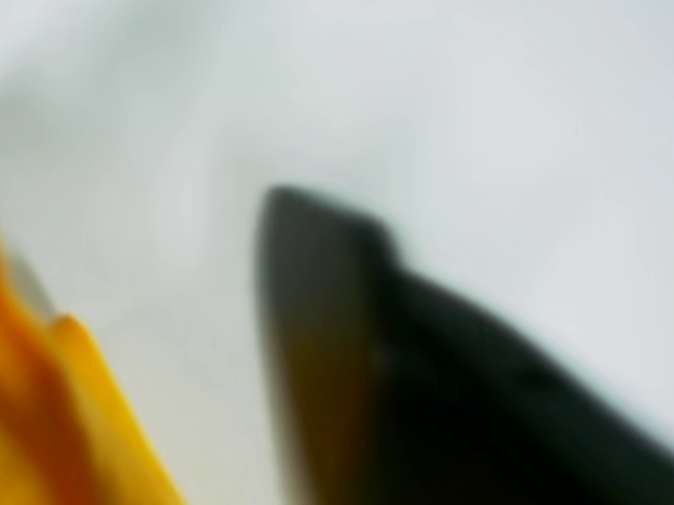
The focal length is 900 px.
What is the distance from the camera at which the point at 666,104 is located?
31.6 centimetres

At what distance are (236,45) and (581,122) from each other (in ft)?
0.349

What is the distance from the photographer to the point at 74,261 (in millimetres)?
228

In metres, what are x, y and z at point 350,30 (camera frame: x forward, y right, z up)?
(0.282, 0.002, 0.066)

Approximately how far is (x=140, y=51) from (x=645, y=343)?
0.164 meters

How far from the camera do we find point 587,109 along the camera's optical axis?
305mm

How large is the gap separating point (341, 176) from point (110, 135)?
0.218 feet

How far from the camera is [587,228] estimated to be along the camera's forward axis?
0.955 feet

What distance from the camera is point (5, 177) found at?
22.7cm

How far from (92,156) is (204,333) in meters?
0.057

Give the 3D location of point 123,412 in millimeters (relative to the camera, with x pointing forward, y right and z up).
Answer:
(221, -53, -40)

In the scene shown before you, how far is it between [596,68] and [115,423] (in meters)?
0.186

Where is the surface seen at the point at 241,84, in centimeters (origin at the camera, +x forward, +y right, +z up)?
(26.3, -2.8, 4.8)

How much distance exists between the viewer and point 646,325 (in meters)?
0.288

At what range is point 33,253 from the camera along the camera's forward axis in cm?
22.4

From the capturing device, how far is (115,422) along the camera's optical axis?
0.217m

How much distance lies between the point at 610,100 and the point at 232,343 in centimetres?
14.4

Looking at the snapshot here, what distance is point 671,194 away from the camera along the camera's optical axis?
1.003 feet
